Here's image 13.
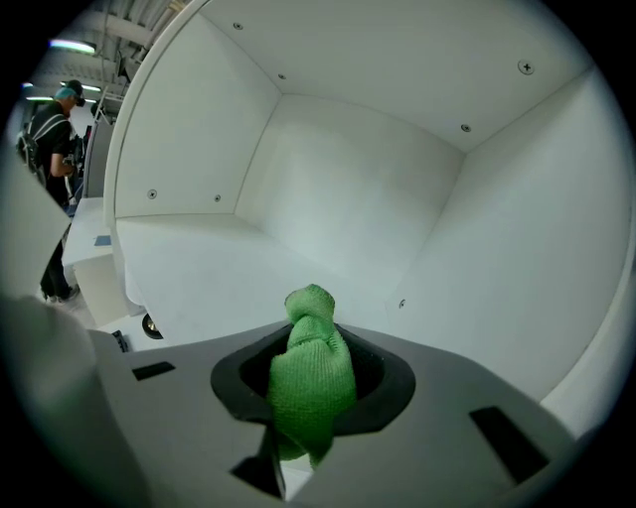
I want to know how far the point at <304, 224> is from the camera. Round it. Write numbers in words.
twenty-nine centimetres
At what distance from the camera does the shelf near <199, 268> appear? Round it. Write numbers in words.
fifteen centimetres
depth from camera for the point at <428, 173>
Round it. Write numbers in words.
twenty-one centimetres
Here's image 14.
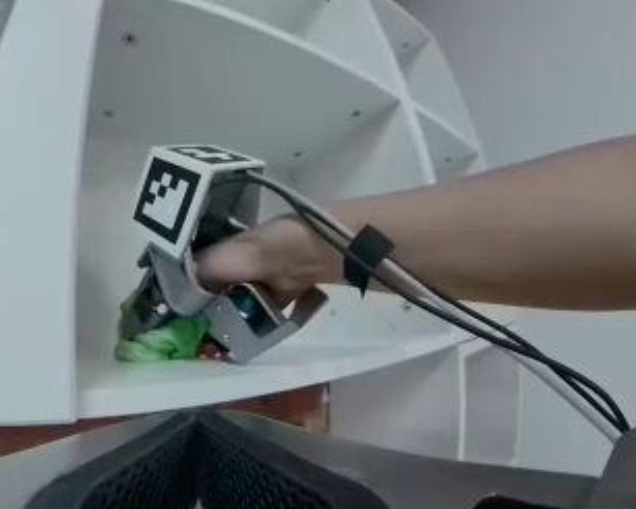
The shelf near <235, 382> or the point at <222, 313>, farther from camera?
the point at <222, 313>
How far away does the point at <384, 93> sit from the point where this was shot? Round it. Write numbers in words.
forty-three centimetres
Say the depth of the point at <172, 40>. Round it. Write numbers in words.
twenty-five centimetres
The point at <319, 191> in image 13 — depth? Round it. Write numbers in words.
twenty-seven centimetres
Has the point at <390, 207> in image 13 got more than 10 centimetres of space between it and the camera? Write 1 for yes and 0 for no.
1
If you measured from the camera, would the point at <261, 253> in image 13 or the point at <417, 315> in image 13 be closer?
the point at <417, 315> in image 13
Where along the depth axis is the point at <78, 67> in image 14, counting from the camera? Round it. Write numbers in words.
thirteen centimetres
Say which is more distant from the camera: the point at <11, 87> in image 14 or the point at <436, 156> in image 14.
the point at <436, 156> in image 14
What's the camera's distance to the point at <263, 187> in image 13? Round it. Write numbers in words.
thirty-one centimetres
